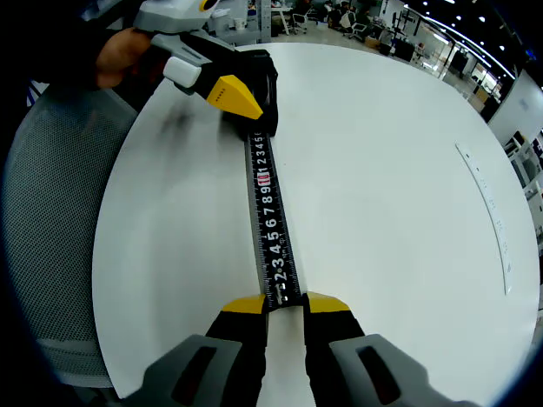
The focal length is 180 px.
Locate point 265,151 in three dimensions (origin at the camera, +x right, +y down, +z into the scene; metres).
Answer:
(-0.006, -0.047, 0.164)

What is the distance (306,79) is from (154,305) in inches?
14.37

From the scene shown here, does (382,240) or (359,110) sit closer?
(382,240)

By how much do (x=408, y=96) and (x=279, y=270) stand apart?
0.416m

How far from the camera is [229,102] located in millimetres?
138

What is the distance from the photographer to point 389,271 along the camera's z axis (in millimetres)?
125

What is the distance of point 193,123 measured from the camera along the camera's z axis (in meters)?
0.213

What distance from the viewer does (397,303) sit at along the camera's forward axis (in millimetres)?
111

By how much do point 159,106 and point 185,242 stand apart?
0.866 feet

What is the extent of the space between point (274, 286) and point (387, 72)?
1.751 ft

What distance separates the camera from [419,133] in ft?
0.667

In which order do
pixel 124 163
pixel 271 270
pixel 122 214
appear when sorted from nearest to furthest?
pixel 271 270 → pixel 122 214 → pixel 124 163

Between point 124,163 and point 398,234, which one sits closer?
point 398,234

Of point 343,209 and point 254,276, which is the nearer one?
point 254,276

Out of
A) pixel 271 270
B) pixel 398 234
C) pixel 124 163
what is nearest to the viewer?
pixel 271 270

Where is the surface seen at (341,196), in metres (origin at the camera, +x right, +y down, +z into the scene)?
(0.062, -0.007, 0.158)

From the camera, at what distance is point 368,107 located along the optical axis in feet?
0.732

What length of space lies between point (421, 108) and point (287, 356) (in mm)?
450

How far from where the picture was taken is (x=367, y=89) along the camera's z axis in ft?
0.828

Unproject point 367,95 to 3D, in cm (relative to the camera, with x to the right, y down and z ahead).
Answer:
(16.0, -18.5, 24.1)

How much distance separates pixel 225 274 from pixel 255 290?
0.027 m

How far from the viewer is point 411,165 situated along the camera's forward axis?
0.570 feet

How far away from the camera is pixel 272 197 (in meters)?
0.142
